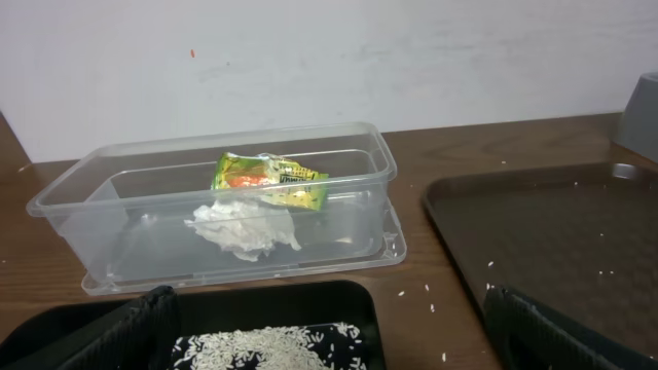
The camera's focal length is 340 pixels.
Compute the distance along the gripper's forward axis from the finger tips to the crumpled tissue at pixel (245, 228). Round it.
18 centimeters or so.

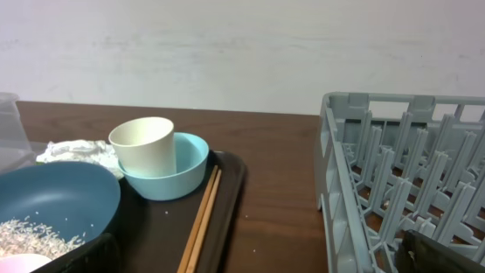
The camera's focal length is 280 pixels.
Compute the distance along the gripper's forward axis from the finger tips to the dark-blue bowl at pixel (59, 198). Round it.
22 centimeters or so.

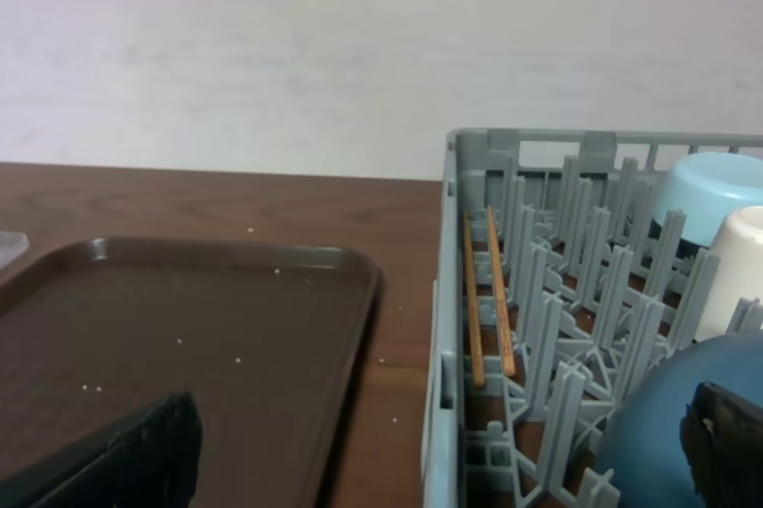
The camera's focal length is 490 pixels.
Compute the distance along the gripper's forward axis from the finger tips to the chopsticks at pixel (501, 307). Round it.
25 centimeters or so.

